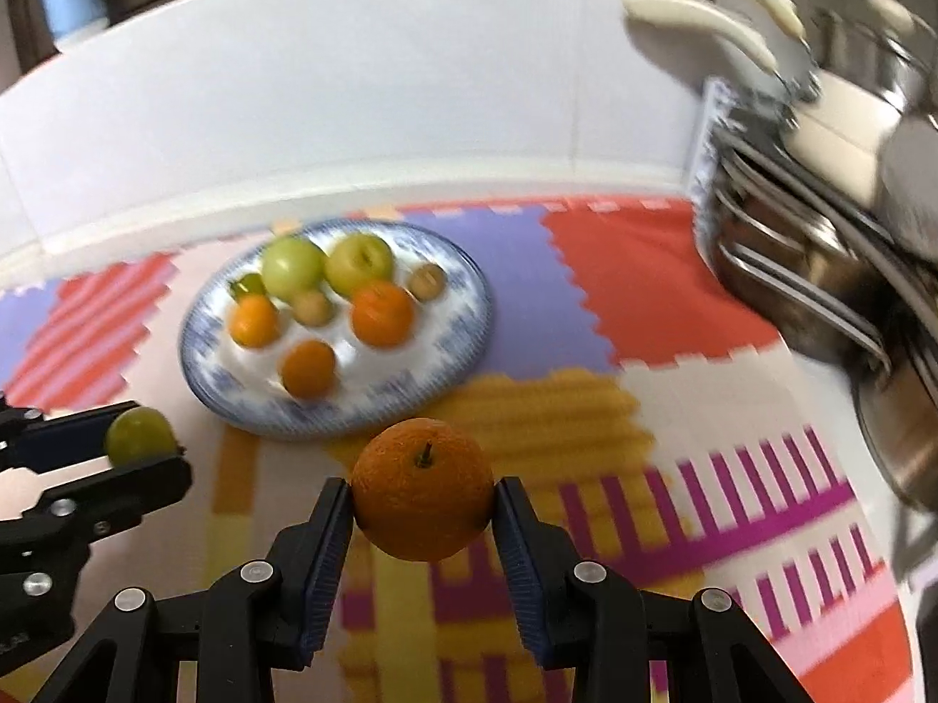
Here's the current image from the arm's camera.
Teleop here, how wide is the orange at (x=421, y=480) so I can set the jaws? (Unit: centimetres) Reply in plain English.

Just about 3.9cm.

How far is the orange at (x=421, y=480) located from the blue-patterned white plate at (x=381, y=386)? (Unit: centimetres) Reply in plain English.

I'd say 14.6cm.

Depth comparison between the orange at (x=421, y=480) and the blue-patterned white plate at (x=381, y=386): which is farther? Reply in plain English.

The farther one is the blue-patterned white plate.

